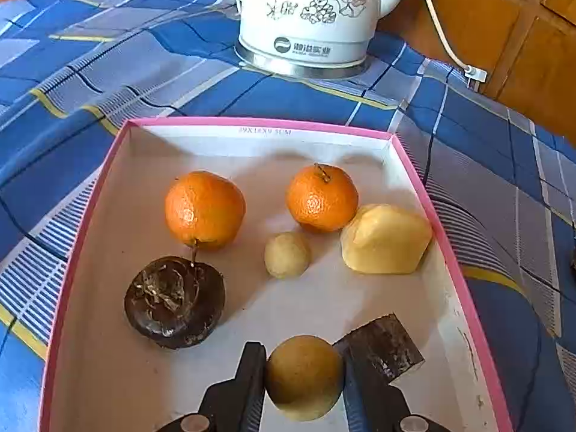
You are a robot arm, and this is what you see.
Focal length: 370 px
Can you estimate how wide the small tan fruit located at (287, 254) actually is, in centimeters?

Around 2.4 centimeters.

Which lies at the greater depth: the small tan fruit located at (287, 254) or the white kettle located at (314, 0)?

The white kettle.

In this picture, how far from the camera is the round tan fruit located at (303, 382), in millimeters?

Around 106 millimeters.

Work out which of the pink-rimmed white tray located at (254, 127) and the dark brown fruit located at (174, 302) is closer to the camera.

The dark brown fruit.

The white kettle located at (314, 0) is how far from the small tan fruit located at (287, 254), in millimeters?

Around 262 millimeters.

